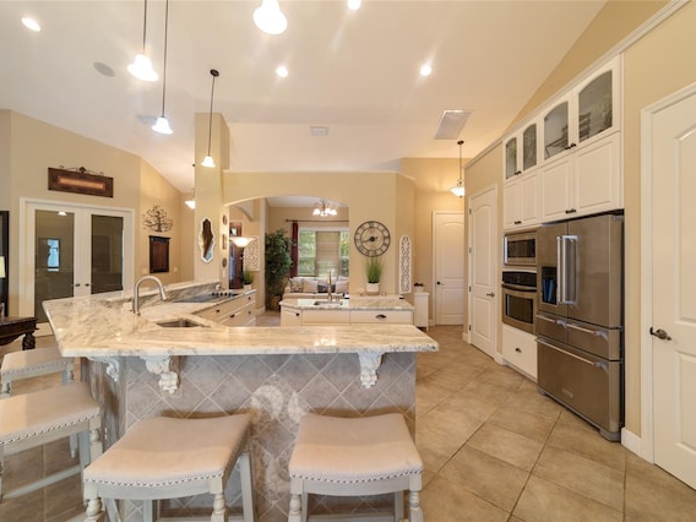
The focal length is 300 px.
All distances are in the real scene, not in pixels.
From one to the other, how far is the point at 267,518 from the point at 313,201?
25.7ft

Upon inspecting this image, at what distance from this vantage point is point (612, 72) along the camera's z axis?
2.25 meters

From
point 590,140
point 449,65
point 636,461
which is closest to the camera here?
point 636,461

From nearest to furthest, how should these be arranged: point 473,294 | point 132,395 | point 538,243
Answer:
point 132,395, point 538,243, point 473,294

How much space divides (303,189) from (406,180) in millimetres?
1887

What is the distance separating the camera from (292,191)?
5109mm

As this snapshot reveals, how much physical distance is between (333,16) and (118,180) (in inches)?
201

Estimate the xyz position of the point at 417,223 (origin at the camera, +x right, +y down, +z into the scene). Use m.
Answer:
(1.44, -0.78, 6.15)

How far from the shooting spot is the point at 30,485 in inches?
59.7

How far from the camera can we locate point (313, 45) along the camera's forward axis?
3459 millimetres

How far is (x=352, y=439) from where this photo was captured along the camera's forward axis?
3.71ft

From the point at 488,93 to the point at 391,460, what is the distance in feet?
15.9

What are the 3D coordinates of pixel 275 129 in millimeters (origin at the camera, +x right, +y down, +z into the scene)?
(-1263, -2279, 5110)

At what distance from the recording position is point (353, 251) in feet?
17.1

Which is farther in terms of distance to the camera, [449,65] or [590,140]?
[449,65]

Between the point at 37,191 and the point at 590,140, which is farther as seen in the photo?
the point at 37,191

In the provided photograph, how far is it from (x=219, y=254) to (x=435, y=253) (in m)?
4.10

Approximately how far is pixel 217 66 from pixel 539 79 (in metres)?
4.30

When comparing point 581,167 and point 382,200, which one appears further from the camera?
point 382,200

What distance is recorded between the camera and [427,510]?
1577mm

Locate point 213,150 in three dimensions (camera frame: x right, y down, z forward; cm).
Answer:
(-210, -173, 461)

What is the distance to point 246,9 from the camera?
304 cm

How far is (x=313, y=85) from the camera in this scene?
4.07 meters
